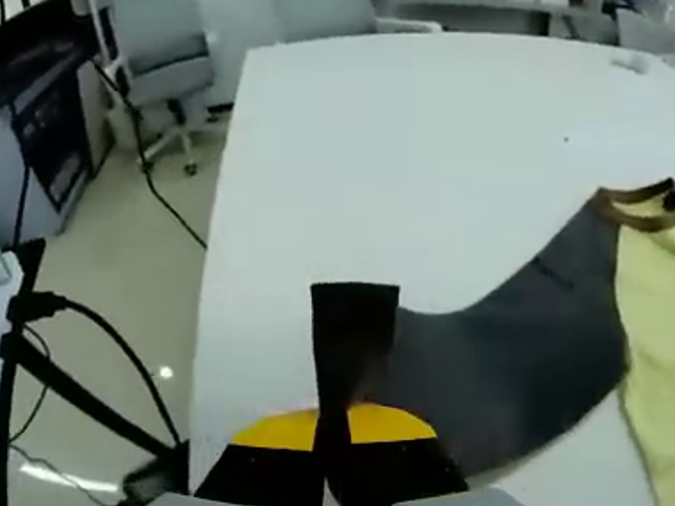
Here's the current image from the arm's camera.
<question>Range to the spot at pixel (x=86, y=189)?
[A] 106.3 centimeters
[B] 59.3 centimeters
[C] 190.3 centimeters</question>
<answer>C</answer>
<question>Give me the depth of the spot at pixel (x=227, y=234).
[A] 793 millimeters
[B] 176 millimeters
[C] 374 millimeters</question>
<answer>C</answer>
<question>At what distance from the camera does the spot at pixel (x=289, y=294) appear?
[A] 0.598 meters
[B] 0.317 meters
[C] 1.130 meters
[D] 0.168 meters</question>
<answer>B</answer>
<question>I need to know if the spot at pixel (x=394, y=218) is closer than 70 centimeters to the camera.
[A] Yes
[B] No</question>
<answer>A</answer>
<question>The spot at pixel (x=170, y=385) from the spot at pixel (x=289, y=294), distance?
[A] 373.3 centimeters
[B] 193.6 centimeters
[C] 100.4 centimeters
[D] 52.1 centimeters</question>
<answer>C</answer>
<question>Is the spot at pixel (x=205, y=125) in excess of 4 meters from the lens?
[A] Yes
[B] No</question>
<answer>B</answer>
